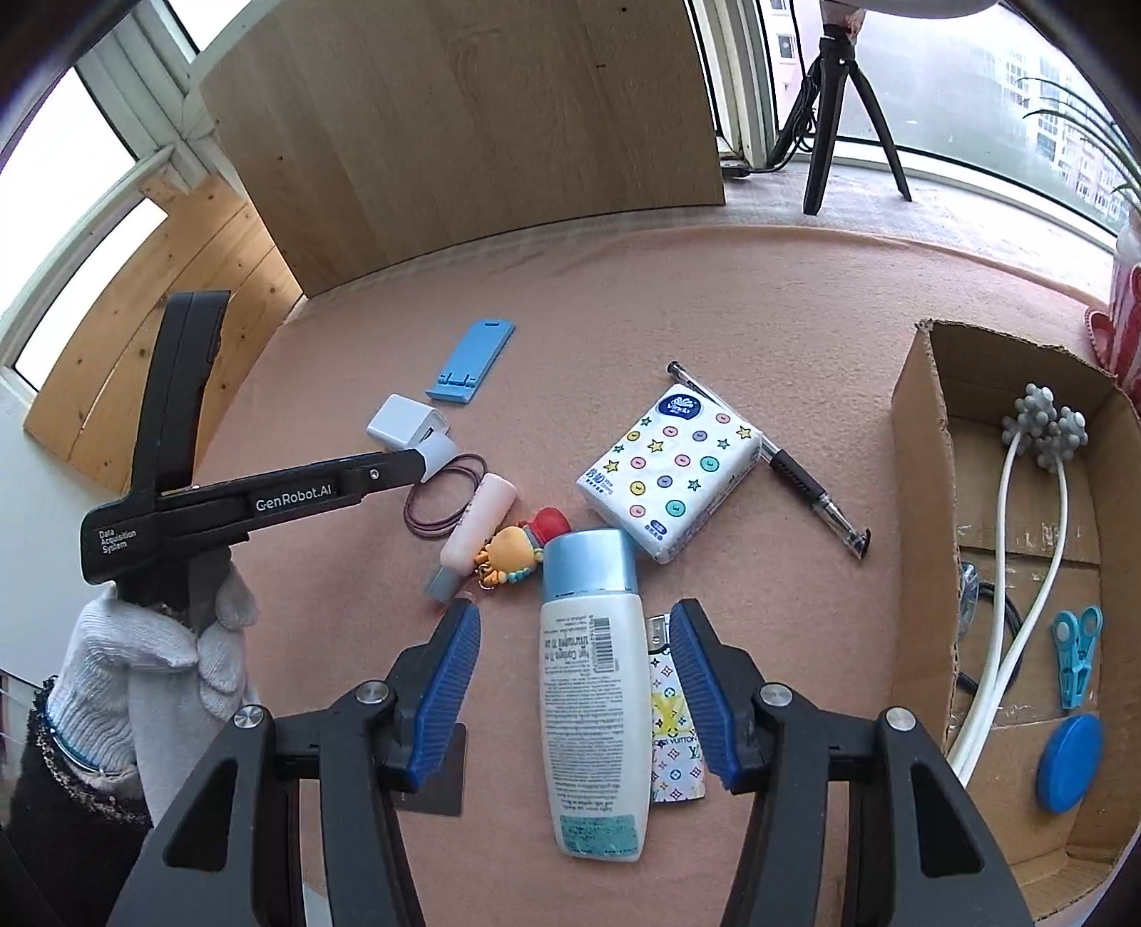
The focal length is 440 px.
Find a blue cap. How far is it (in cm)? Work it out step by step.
Pixel: (580, 561)
Endpoints: (542, 568), (634, 559)
Apparent size = √((634 - 542)² + (568 - 559)²) = 92 px
Actual size ≈ 4.1 cm
Depth = focal length · actual size / apparent size = 440 · 4.1 / 92 = 19.6 cm
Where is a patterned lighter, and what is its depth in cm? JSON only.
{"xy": [679, 767], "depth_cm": 14.8}
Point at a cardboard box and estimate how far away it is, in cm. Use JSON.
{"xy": [948, 516], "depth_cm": 11.2}
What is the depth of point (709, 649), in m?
0.090
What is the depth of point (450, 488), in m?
0.259
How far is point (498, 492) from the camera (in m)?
0.225
